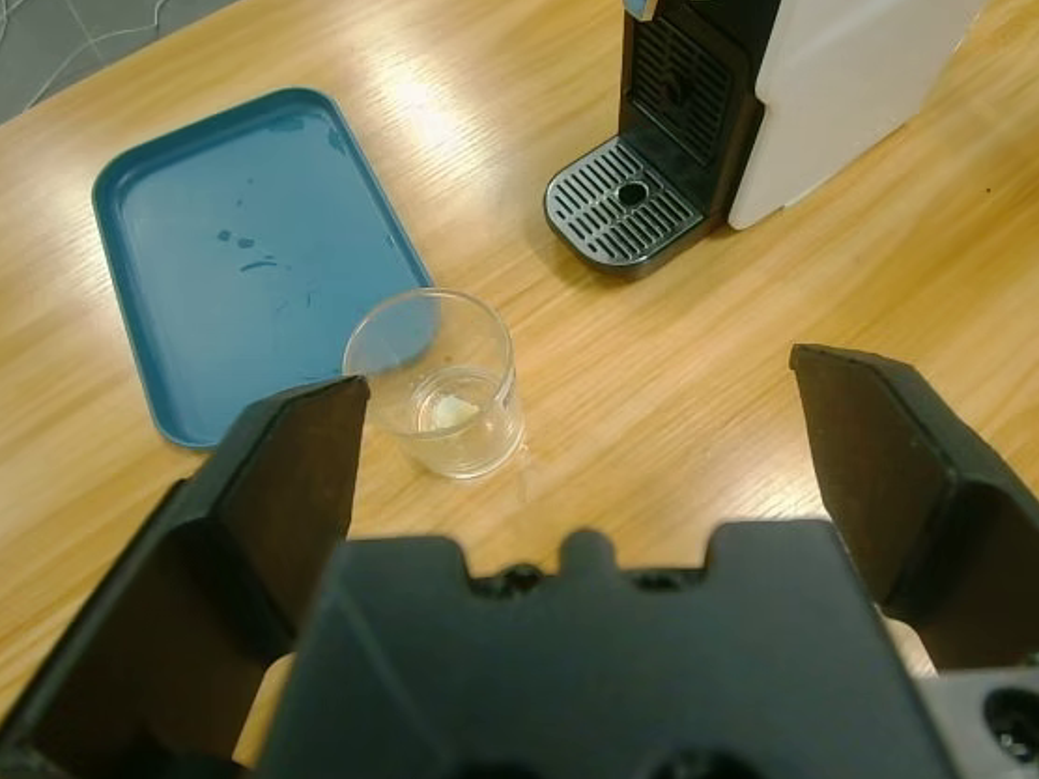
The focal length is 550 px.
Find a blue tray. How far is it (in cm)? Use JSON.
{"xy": [255, 238], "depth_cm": 35.8}
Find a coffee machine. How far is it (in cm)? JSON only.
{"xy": [778, 51], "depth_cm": 23.2}
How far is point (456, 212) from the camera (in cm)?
36.7
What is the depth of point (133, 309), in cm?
33.6
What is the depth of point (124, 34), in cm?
151.1
